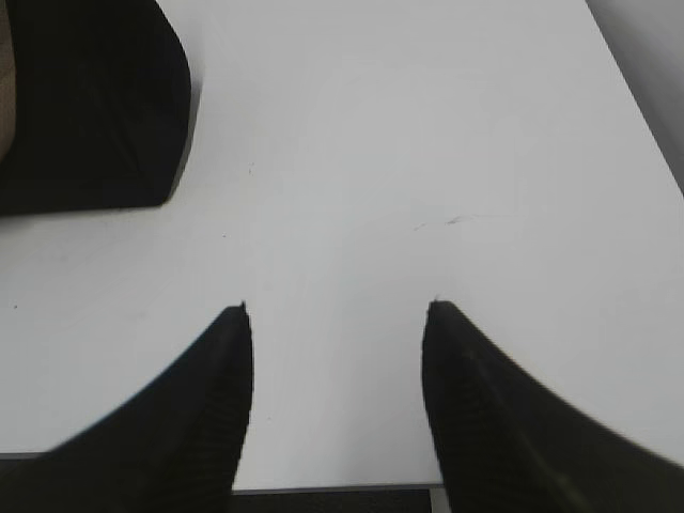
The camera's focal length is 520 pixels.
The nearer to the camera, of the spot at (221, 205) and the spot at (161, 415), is the spot at (161, 415).
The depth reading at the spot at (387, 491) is 28.8 cm.
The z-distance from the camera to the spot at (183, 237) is 38.6 cm.
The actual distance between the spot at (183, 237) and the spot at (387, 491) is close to 22.1 cm.
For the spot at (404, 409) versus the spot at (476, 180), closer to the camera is the spot at (404, 409).
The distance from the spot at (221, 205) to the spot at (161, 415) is 33.5 cm.
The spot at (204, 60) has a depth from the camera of 49.5 cm.
